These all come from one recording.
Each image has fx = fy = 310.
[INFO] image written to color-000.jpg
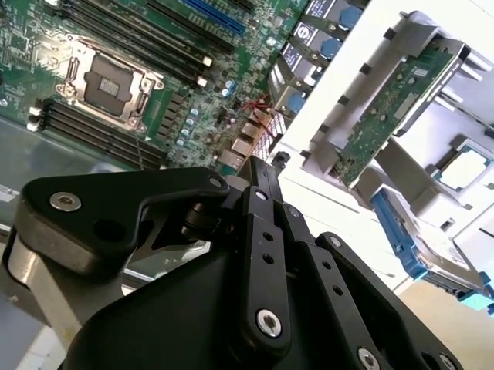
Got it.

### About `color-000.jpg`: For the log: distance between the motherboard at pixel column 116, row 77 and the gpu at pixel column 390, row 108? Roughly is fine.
280 millimeters

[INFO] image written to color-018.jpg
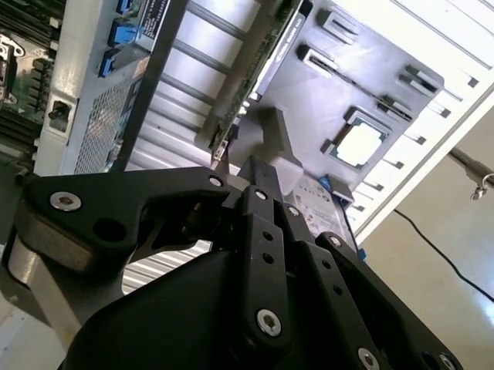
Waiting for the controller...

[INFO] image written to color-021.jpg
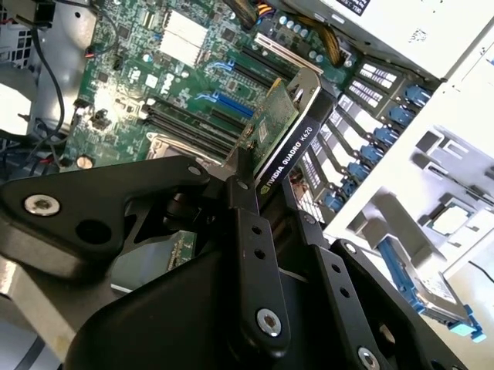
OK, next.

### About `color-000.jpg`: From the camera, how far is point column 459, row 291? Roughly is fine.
297 millimeters

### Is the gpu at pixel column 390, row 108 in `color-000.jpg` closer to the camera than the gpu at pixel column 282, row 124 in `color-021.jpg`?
No

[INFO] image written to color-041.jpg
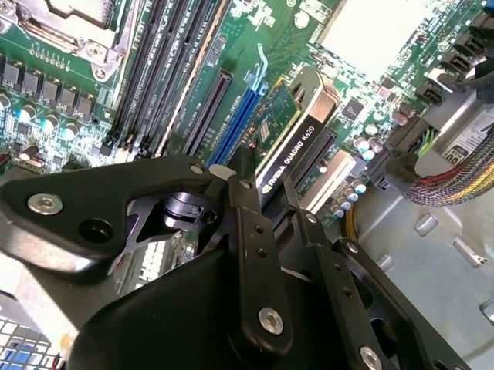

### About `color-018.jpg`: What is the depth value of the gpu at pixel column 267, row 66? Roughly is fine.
258 millimeters

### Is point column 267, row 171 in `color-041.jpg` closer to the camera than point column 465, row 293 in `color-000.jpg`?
Yes

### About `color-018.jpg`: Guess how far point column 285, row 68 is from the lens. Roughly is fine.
329 millimeters

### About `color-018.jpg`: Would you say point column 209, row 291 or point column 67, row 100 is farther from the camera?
Point column 67, row 100

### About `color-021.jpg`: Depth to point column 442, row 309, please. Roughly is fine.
380 millimeters

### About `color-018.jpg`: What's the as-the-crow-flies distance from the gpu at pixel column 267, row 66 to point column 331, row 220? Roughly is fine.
173 millimeters

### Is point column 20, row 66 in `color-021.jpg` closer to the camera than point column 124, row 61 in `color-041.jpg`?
No

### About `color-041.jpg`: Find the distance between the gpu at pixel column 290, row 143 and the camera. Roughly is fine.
129 millimeters

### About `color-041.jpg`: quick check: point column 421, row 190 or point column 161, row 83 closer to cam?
Point column 421, row 190

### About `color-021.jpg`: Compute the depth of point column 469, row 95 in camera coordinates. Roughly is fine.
398 millimeters

